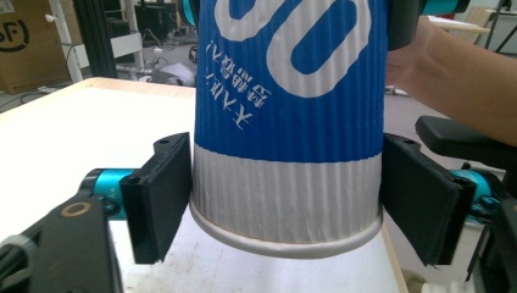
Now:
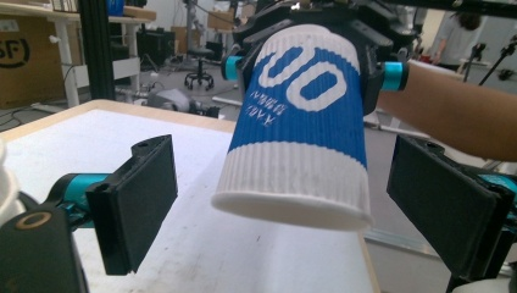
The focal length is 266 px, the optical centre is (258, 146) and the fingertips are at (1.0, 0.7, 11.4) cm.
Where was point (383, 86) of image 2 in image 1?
[425, 10]
